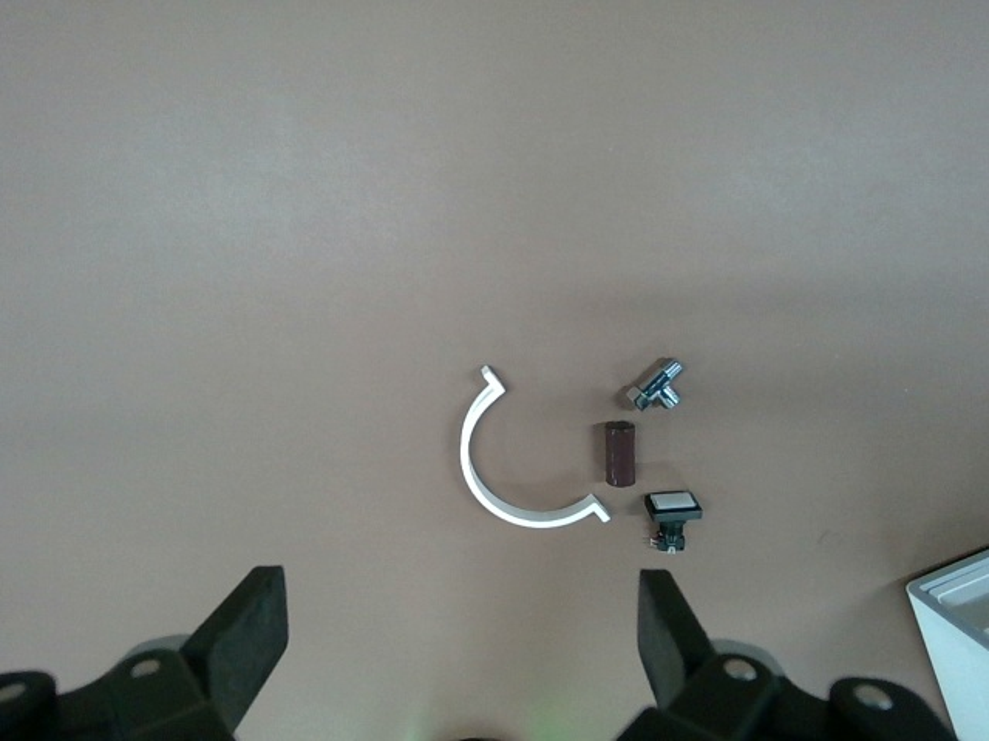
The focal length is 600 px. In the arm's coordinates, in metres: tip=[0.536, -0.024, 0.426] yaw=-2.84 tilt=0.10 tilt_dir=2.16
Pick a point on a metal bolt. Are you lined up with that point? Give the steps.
Metal bolt: at (870, 695)
Going straight down, the gripper lands at: (476, 359)
Offset right in the image ≈ 0.069 m
Offset up in the image ≈ 0.021 m (as if seen from straight overhead; perspective puts the point's pixel below the landing spot)
Image right, in the arm's axes = (cos(yaw), sin(yaw)) = (cos(-2.84), sin(-2.84)) = (-0.955, -0.297)
Image up, in the arm's axes = (-sin(yaw), cos(yaw)) = (0.297, -0.955)
Move = offset right · image right + offset up · image up = 0.069 · (-0.955, -0.297) + 0.021 · (0.297, -0.955) = (-0.060, -0.041) m
New position = tip + move = (0.536, -0.024) + (-0.060, -0.041) = (0.476, -0.065) m
Length of the move = √((-0.060)² + (-0.041)²) = 0.073 m
Lined up (within 0.02 m)? 0.073 ≥ 0.02, so no
